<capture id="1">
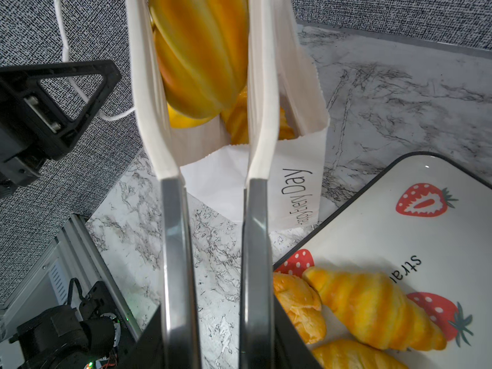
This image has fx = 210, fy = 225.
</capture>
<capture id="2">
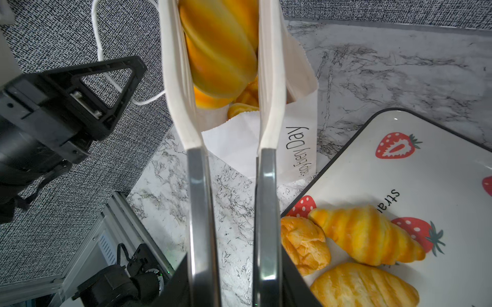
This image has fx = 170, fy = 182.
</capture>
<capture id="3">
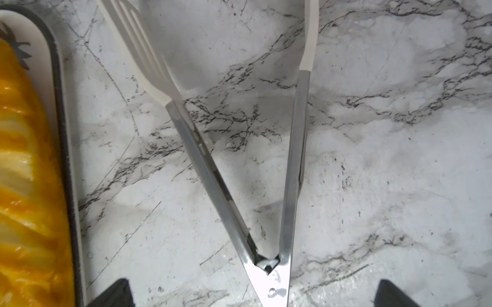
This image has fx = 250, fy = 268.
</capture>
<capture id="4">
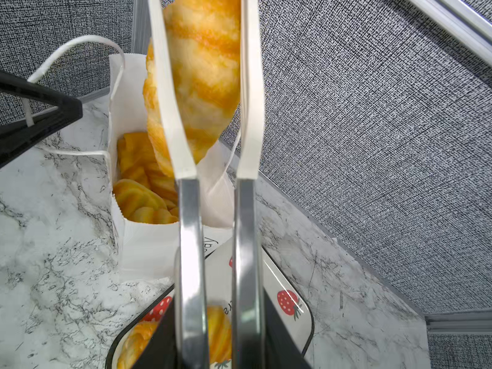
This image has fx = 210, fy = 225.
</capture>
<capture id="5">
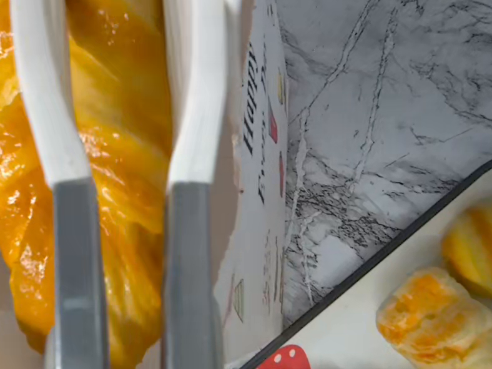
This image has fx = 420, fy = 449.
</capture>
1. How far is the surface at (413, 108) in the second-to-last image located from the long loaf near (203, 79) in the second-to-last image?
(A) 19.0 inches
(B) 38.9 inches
A
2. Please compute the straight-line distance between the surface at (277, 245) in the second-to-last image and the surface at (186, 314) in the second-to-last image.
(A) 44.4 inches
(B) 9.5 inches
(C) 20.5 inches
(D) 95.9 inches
C
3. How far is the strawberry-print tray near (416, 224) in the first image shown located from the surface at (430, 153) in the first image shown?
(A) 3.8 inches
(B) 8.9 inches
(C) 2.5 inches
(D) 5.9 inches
A
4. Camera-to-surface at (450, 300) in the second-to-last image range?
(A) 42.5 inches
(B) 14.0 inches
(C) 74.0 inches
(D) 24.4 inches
D
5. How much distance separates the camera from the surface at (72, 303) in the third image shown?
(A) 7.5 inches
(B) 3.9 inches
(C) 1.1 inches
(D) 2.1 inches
A
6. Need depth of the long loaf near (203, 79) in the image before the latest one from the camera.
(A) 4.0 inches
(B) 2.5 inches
A
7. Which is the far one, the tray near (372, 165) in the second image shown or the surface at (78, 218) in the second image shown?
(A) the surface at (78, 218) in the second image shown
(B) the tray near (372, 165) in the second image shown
A
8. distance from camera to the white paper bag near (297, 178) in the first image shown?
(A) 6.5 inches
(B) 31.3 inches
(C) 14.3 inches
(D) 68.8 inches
A
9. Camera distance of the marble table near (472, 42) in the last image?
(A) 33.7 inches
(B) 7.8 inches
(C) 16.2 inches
C
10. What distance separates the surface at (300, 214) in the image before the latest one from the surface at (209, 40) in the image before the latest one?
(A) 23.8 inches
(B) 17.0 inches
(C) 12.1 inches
A
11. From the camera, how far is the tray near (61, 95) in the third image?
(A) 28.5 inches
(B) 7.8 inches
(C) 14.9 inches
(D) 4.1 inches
B
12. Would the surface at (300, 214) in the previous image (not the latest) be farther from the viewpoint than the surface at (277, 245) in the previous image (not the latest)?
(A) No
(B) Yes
B
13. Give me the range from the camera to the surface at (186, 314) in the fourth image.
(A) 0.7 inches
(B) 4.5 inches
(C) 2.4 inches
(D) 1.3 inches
C
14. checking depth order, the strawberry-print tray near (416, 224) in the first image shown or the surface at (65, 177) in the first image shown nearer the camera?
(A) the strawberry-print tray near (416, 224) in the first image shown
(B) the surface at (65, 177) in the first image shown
A
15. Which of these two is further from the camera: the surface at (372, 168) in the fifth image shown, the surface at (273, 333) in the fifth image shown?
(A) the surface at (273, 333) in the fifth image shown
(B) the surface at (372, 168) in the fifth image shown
B
